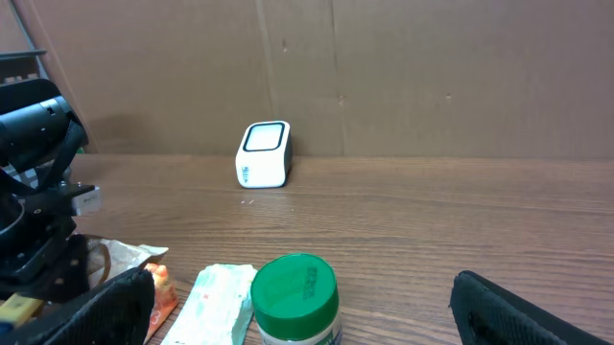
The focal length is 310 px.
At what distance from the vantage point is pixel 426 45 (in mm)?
514

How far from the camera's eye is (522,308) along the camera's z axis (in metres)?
0.068

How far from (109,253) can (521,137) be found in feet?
2.132

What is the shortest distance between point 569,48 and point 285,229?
495 mm

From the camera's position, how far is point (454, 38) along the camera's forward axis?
49.7cm

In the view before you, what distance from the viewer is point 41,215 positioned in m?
0.289

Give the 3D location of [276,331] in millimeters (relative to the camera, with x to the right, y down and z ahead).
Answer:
(-19, 111, 215)

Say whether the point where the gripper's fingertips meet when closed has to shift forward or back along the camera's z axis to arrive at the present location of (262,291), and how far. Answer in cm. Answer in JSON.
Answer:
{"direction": "forward", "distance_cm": 13.6}

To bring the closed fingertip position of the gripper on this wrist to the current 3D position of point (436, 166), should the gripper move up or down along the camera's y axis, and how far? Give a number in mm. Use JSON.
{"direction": "up", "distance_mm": 44}

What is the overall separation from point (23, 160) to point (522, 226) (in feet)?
1.735

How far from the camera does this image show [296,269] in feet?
0.813

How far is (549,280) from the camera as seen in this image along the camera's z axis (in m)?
0.306

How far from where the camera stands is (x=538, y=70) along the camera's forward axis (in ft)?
1.570

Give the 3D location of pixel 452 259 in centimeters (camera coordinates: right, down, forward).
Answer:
(16.7, 9.9, 34.9)

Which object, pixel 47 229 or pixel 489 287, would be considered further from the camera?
pixel 47 229

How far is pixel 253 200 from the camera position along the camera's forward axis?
1.735ft

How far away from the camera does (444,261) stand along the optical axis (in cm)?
34.7

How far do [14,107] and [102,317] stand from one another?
0.279 metres

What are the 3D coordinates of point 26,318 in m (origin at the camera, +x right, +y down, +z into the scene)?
(-0.264, 0.140, 0.293)

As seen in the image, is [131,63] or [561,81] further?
[131,63]

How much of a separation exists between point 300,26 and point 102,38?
0.515 m

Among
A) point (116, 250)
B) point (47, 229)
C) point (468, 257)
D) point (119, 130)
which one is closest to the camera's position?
point (47, 229)

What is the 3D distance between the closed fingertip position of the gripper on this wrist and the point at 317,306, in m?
0.133

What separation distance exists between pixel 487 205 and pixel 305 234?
0.257 meters

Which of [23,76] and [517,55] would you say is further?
[23,76]

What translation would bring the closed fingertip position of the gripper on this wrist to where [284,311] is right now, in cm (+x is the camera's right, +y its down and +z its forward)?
(-1.3, 6.2, 11.8)

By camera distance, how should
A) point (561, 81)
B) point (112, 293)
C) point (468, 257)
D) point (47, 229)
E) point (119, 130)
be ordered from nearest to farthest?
point (112, 293) → point (47, 229) → point (468, 257) → point (561, 81) → point (119, 130)
